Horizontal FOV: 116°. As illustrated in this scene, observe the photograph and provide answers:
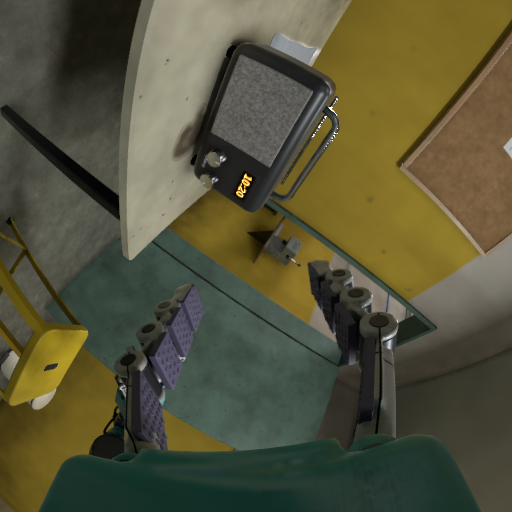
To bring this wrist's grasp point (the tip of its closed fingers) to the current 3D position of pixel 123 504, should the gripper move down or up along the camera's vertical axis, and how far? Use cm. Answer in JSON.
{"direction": "down", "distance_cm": 1.7}

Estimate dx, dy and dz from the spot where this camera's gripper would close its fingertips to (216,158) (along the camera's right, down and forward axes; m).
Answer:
(-0.059, -0.175, 0.217)

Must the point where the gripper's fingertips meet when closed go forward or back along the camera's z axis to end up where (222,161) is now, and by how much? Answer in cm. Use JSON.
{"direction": "forward", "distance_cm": 22.3}

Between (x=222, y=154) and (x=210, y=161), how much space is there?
0.022 metres

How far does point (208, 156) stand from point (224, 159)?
2.6 centimetres

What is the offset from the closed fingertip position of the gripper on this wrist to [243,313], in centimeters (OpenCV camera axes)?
(-9.1, 40.0, 169.9)

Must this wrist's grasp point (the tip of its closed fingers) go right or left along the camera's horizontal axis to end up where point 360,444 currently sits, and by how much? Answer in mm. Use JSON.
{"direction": "right", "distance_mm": 25}

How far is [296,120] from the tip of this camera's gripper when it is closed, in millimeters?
251

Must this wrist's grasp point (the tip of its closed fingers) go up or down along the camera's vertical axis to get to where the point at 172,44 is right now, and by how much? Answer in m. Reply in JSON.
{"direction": "up", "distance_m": 0.240}

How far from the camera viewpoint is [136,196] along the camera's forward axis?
336 mm

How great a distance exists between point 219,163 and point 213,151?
0.021 m

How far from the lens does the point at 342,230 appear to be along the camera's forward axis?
3.732 feet

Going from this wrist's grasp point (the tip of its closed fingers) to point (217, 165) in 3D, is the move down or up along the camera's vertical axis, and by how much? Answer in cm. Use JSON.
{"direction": "up", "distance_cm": 16.6}

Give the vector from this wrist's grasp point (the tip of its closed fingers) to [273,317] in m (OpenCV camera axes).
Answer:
(0.141, 0.464, 1.830)

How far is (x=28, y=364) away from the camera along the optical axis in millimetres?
377

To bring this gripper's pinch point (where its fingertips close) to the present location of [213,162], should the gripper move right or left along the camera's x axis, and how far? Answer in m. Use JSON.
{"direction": "left", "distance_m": 0.064}

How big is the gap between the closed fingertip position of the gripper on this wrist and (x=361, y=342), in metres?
0.074

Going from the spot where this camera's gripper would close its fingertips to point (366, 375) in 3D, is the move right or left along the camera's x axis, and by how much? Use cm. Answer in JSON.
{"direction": "right", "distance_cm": 3.4}

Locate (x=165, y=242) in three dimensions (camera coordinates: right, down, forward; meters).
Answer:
(-0.731, -0.109, 1.960)

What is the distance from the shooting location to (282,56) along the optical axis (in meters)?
0.253
